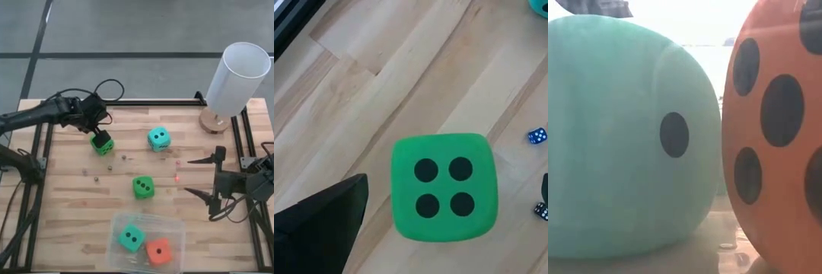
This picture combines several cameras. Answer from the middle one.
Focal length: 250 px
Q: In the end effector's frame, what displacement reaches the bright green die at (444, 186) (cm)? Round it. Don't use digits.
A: Zero centimetres to the left; four centimetres down; six centimetres forward.
